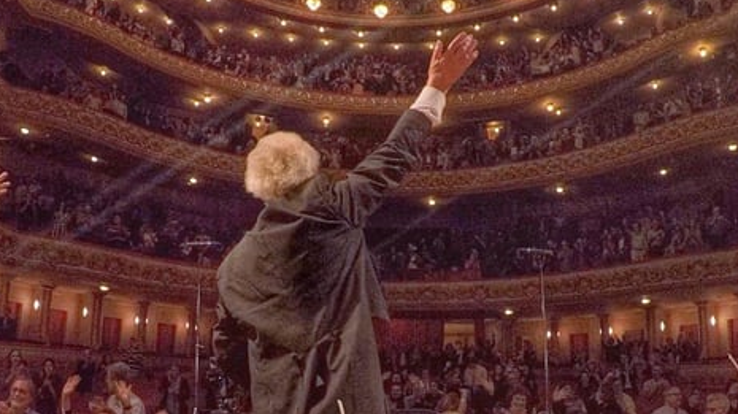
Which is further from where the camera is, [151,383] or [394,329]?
[394,329]

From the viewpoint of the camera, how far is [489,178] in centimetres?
2512

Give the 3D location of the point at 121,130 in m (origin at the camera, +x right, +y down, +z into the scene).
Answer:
(-7.95, -2.44, 22.21)

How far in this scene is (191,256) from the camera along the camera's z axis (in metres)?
23.2

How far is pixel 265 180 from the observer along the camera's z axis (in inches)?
100.0

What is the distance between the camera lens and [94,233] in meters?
21.5

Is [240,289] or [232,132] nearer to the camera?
[240,289]

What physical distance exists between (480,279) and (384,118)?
7432 millimetres

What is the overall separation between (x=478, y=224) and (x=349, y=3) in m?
10.8

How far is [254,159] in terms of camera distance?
2600 millimetres

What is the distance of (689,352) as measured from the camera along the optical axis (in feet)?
64.6

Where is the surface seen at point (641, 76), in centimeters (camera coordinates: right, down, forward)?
(934, -444, 2380)

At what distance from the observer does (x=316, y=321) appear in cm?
225

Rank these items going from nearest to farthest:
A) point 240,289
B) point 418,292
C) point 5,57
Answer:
point 240,289, point 5,57, point 418,292

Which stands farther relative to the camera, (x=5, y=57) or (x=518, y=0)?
(x=518, y=0)

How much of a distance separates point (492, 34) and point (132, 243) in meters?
16.6

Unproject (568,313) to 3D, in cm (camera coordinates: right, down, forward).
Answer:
(717, 382, 2464)

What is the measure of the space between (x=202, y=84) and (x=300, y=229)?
23460 millimetres

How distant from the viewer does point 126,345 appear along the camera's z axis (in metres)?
24.2

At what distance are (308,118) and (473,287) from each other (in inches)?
361

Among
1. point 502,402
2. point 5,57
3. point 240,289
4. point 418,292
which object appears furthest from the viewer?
point 418,292

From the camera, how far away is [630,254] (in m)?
22.1

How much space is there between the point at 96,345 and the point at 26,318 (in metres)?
2.79
